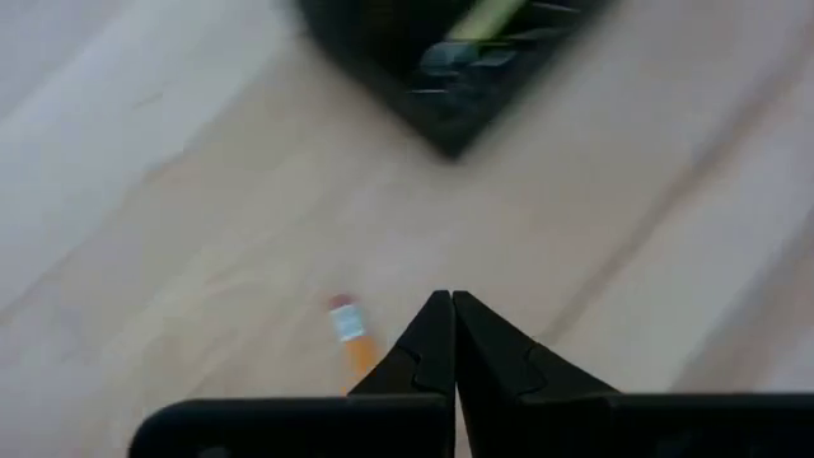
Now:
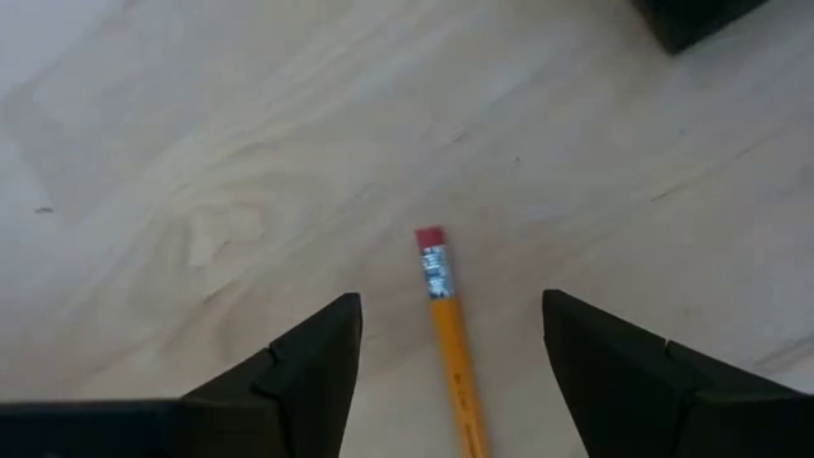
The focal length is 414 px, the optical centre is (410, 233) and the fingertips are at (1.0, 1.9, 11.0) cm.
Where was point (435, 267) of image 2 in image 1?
[350, 319]
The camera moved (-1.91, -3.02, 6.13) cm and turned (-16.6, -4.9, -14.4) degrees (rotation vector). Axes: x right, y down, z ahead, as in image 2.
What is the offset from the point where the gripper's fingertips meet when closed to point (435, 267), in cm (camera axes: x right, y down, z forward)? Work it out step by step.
Match in image 1: (350, 319)
Lens distortion: small
Without the rotation = (350, 319) rotated by (16.6, 4.9, 14.4) degrees = (382, 186)
Shift in y = 186 - 267 = -81 px
Pixels from centre = 186 - 233 = -47 px
Depth = (focal length × move down - pixels from centre × move ahead) / shift = (414 × (-3.02) - (-47) × 6.13) / (-81) = (-1250.28 - (-288.11)) / (-81) = -962.17 / (-81) = 11.9 cm
Right of the camera = (x - centre x) × depth / focal length = (435 - 410) × 11.9 / 414 = 0.7 cm
Down from the camera = (y - centre y) × depth / focal length = (267 - 233) × 11.9 / 414 = 1.0 cm
Offset = (right, down, depth) - fingertips = (0.7, 1.0, 11.9) - (1.0, 1.9, 11.0) = (-0.3, -0.9, 0.9) cm
Between the fingers? maybe
